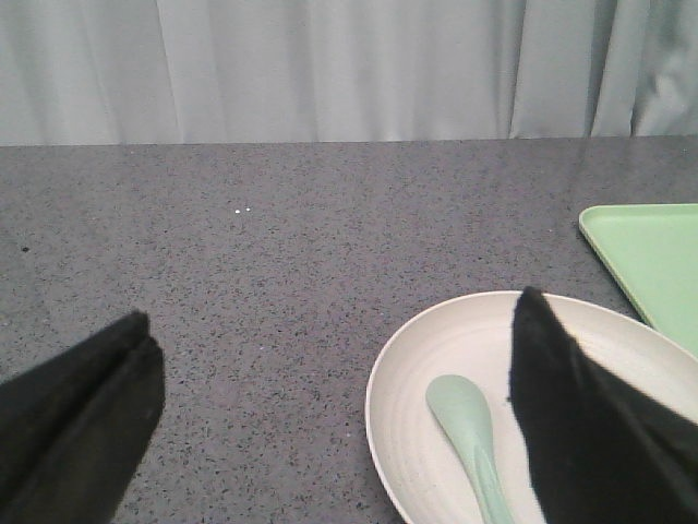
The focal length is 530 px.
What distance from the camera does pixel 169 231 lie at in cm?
54.2

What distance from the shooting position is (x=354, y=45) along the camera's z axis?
0.665 meters

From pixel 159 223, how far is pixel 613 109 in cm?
59.1

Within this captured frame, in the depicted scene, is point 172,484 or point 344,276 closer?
point 172,484

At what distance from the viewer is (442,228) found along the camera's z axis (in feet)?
1.779

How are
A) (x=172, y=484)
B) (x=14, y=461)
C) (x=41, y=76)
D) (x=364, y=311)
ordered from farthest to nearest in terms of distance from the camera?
(x=41, y=76) → (x=364, y=311) → (x=172, y=484) → (x=14, y=461)

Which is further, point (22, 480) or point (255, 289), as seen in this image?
point (255, 289)

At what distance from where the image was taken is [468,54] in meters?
0.673

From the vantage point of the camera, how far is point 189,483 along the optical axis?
1.034 ft

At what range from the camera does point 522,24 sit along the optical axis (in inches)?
25.77

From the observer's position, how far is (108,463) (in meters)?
0.082

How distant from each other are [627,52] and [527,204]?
0.874ft

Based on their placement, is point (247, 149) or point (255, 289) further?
point (247, 149)

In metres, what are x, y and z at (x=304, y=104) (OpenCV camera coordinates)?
(-0.059, -0.176, 0.706)

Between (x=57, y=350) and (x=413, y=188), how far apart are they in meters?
0.387

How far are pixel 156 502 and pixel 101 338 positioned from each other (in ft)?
0.879

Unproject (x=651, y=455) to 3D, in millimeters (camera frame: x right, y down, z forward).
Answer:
(38, 28, 68)

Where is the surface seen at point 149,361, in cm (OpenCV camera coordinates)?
(-3.4, 2.1, 9.3)

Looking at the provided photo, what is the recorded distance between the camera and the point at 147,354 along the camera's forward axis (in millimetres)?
92

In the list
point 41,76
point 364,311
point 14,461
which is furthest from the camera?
point 41,76

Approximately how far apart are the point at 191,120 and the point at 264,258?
0.983 feet

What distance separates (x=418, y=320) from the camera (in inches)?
15.12

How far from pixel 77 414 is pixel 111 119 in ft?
2.328
